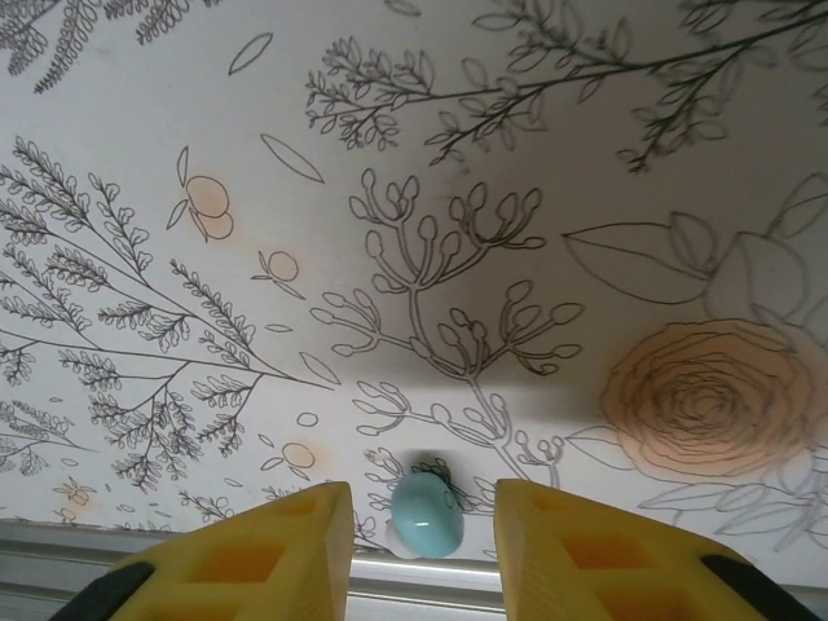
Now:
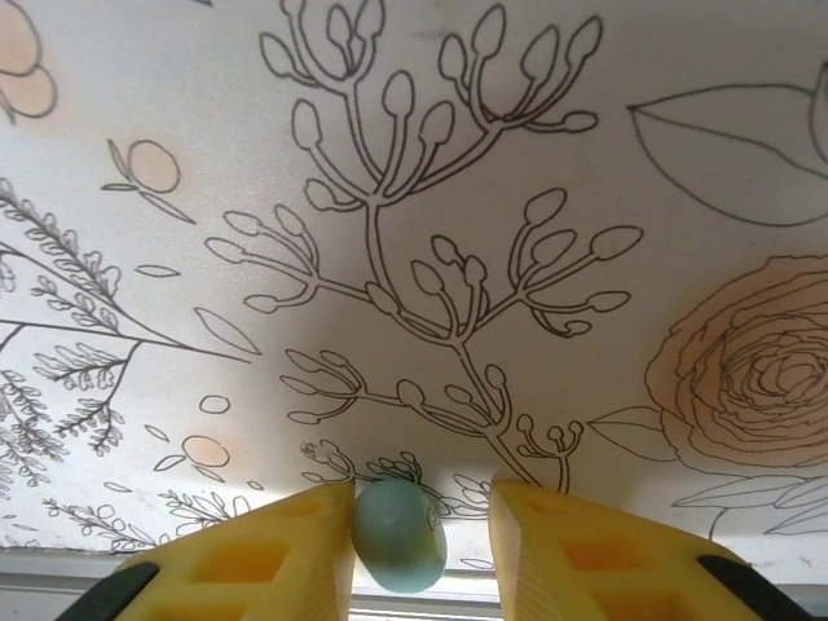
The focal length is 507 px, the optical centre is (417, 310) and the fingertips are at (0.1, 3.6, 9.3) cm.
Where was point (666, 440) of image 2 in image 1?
[624, 453]
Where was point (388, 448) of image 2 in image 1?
[426, 455]
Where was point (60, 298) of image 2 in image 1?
[215, 344]
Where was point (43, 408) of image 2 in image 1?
[191, 420]
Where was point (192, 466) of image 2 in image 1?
[287, 466]
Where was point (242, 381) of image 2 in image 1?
[327, 402]
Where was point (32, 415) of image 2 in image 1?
[184, 425]
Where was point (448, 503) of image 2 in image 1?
[471, 501]
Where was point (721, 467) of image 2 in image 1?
[669, 476]
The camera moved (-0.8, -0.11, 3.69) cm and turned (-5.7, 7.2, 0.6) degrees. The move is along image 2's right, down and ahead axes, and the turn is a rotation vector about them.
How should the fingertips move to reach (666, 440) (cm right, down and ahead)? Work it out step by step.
In image 1: (624, 453)
Lens distortion: small
Corrected for the turn = (624, 453) rotated by (5.7, -7.2, -0.6) degrees = (550, 393)
Parallax in x = 550 − 666 = -116 px
Pixels from centre = 550 − 417 = 133 px
Depth = (focal length × move right − pixels from centre × move ahead) ÷ parallax = (507 × (-0.8) − 133 × 3.69) ÷ (-116) = (-405.6 − 490.77) ÷ (-116) = -896.37 ÷ (-116) = 7.7 cm
Right of the camera = (x − centre x) × depth ÷ focal length = (666 − 417) × 7.7 ÷ 507 = 3.8 cm
Down from the camera = (y − centre y) × depth ÷ focal length = (440 − 310) × 7.7 ÷ 507 = 2.0 cm
From the fingertips = (right, down, depth) − fingertips = (3.8, 2.0, 7.7) − (0.1, 3.6, 9.3) = (3.7, -1.6, -1.6) cm
Between the fingers? no
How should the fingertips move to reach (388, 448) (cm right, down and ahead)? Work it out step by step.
In image 1: (426, 455)
Lens distortion: small
Corrected for the turn = (426, 455) rotated by (5.7, -7.2, -0.6) degrees = (364, 403)
Parallax in y = 403 − 448 = -45 px
Pixels from centre = 403 − 310 = 93 px
Depth = (focal length × move down − pixels from centre × move ahead) ÷ parallax = (507 × (-0.11) − 93 × 3.69) ÷ (-45) = (-55.77 − 343.17) ÷ (-45) = -398.94 ÷ (-45) = 8.9 cm
Right of the camera = (x − centre x) × depth ÷ focal length = (388 − 417) × 8.9 ÷ 507 = -0.5 cm
Down from the camera = (y − centre y) × depth ÷ focal length = (448 − 310) × 8.9 ÷ 507 = 2.4 cm
From the fingertips = (right, down, depth) − fingertips = (-0.5, 2.4, 8.9) − (0.1, 3.6, 9.3) = (-0.6, -1.2, -0.4) cm
Between the fingers? maybe
